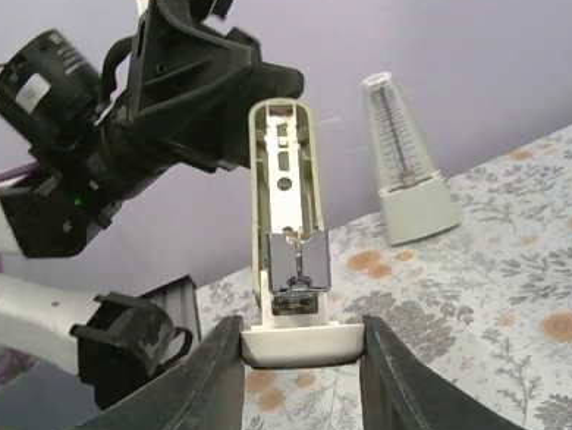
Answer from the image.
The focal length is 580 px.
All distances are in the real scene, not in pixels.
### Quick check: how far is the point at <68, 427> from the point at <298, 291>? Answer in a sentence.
They're about 0.617 m apart.

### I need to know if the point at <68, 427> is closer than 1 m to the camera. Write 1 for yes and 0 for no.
1

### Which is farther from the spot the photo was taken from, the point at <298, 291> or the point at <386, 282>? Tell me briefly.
The point at <386, 282>.

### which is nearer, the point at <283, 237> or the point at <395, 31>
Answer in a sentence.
The nearer one is the point at <283, 237>.

